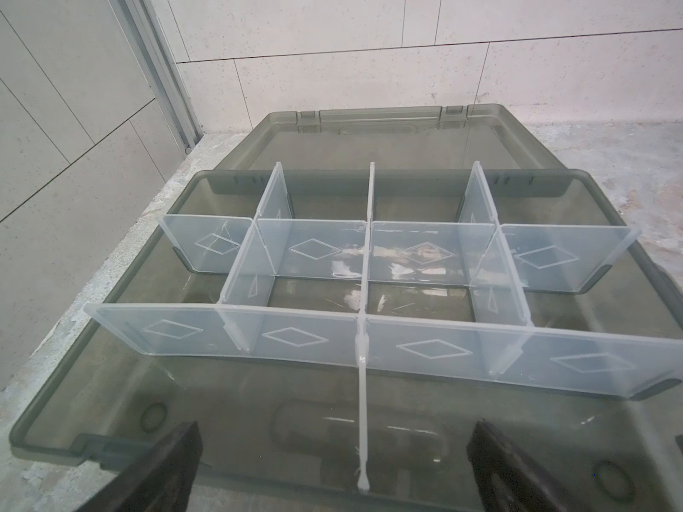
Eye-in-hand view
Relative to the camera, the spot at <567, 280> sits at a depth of 182mm.
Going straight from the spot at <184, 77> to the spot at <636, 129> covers 551mm.
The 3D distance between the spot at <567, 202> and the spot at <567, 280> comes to 55mm.
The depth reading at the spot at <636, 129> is 329mm.
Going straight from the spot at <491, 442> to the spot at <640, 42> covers 457mm.
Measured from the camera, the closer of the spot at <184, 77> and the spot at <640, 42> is the spot at <640, 42>.
